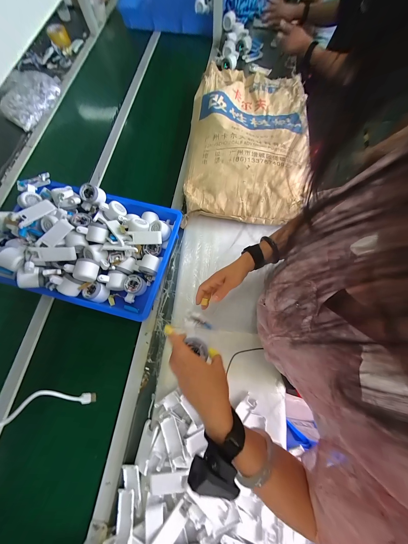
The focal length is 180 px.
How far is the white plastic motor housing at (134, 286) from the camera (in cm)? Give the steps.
Opposite edges: (124, 285), (147, 285)
True size ≈ 7.3 cm
Size in the image = 147 - 124 = 23 px
Depth = focal length · true size / size in the image = 180 · 7.3 / 23 = 57.1 cm
